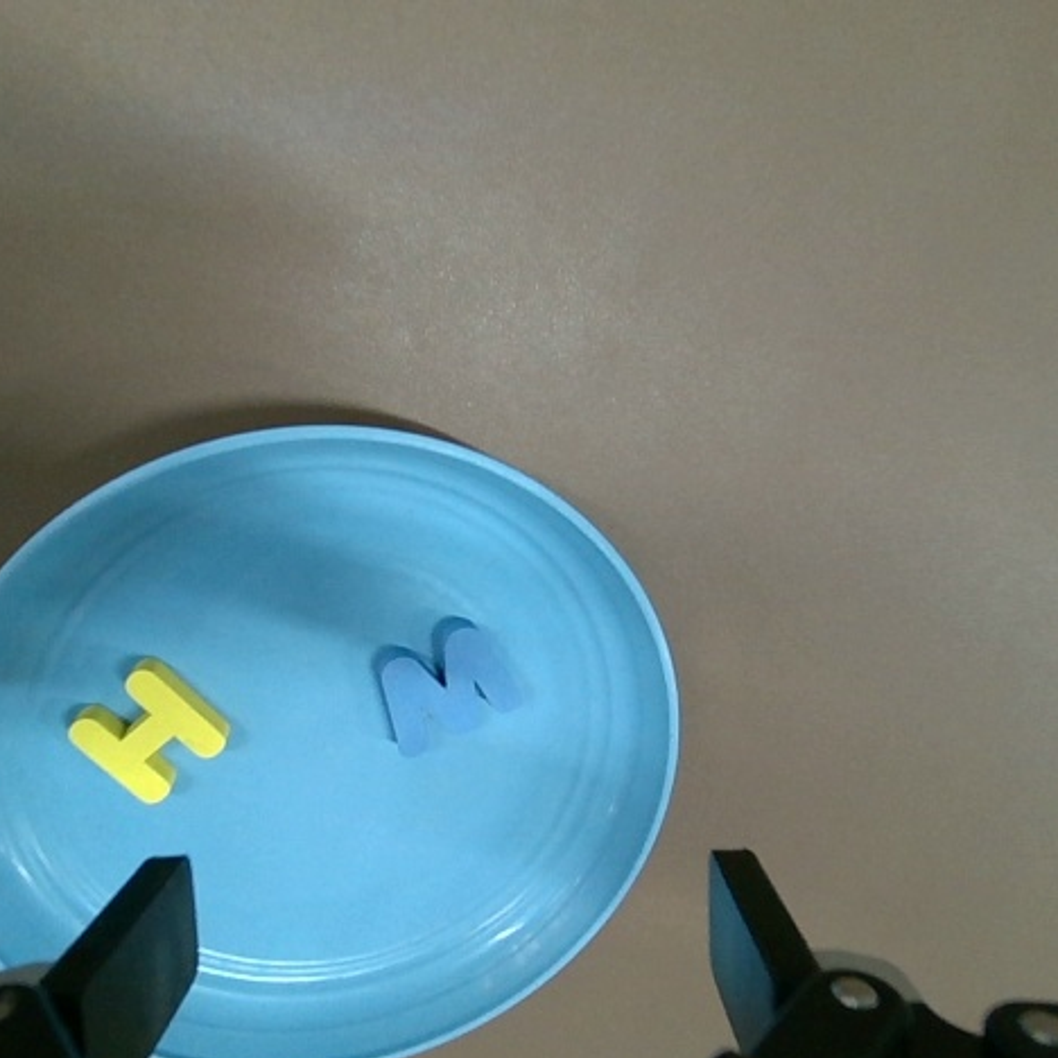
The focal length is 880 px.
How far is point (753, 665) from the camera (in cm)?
28.6
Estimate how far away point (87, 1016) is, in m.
0.11
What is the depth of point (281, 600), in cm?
23.5
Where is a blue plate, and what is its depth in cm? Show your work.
Pixel: (387, 894)
Edge pixels: (0, 572), (603, 919)
Apparent size = sqrt((603 - 0)**2 + (919 - 572)**2) = 696 px
Real size ~ 19.4 cm
Distance from the camera = focal length * real size / apparent size = 880 * 19.4 / 696 = 24.5 cm
